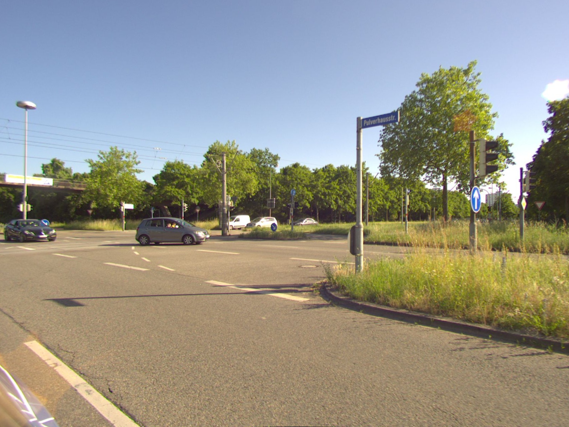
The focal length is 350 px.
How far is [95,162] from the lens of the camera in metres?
46.2

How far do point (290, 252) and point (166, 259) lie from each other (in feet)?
16.9

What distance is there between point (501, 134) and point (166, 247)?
27.9 m

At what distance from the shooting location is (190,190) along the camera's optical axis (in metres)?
60.5

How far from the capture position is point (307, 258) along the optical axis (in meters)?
13.1

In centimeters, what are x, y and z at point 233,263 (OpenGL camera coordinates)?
(-168, -161, -1177)

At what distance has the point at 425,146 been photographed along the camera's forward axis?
27.4 meters

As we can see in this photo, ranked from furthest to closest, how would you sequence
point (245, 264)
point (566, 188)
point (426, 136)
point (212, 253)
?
point (566, 188) → point (426, 136) → point (212, 253) → point (245, 264)

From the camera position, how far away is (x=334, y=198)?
6890cm

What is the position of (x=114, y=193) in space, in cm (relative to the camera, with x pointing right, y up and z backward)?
(-2156, 245, -4613)

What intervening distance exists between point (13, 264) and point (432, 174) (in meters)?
30.7

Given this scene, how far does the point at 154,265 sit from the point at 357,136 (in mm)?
8132

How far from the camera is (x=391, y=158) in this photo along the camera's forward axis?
29.9 m

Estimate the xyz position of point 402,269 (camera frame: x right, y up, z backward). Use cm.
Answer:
(239, -110, -710)

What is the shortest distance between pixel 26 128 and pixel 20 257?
25.0 metres

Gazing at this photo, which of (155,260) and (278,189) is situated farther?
(278,189)

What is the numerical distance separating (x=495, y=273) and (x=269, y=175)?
6352cm

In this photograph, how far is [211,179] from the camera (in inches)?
1795

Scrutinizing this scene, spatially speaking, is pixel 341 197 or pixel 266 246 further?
pixel 341 197

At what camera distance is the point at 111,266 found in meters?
11.8

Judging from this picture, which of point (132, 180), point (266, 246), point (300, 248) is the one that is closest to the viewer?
point (300, 248)

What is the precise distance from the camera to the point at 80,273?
10.2 m

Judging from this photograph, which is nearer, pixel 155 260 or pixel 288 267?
pixel 288 267
